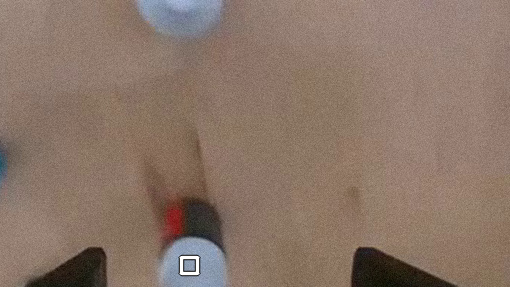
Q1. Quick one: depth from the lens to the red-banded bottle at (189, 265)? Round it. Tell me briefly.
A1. Maybe 12 cm.

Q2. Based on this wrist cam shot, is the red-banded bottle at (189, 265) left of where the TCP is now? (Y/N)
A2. Y

